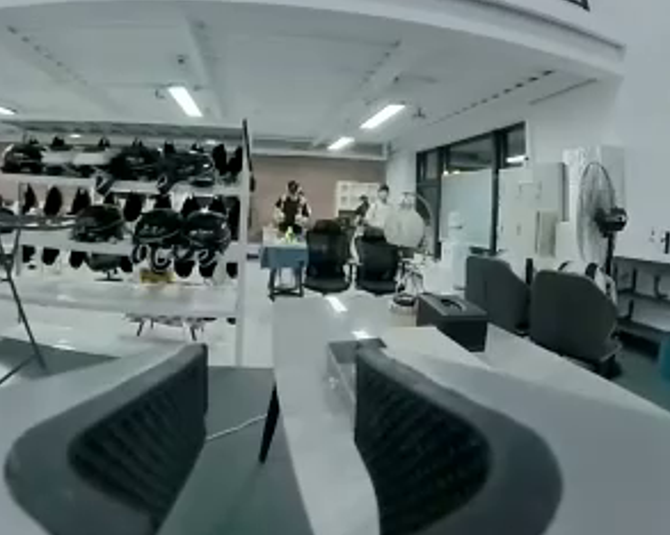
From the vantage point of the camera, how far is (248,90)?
3848 mm

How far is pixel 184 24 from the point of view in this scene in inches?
75.14

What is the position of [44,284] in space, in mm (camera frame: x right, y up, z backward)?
(-2090, -238, -2054)

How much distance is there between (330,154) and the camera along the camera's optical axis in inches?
208.15

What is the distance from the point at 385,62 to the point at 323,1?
1.431 meters

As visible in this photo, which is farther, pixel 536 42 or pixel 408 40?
pixel 408 40

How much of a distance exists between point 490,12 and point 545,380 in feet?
8.326

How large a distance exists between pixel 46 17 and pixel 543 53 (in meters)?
3.778

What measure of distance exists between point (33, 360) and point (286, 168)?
14.846 ft

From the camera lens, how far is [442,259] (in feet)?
17.028

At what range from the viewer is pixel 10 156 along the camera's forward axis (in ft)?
5.325

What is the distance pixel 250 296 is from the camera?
458.4cm

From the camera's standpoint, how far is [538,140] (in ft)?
11.713

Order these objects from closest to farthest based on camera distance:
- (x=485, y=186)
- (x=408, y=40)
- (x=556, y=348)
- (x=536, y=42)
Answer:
1. (x=556, y=348)
2. (x=536, y=42)
3. (x=408, y=40)
4. (x=485, y=186)

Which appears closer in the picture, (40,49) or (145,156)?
(145,156)

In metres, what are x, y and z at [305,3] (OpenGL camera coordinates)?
(-0.144, 1.616, -1.723)

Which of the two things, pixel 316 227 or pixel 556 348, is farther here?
pixel 316 227

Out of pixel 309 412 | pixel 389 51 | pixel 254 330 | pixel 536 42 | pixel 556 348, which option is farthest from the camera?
pixel 254 330

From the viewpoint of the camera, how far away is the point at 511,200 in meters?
3.645

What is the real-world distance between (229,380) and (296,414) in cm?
158.6

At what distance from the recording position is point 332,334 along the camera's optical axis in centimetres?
97.0

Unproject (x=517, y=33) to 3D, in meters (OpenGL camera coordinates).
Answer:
(1.456, 1.662, -2.099)

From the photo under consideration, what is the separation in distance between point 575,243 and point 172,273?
11.304 feet
